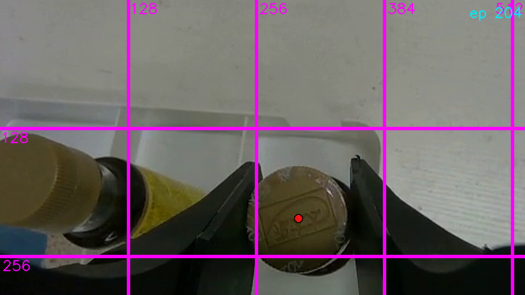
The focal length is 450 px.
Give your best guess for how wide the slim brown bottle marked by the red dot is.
roughly 1.0 inches
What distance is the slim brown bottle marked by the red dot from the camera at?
I'd say 4.5 inches.
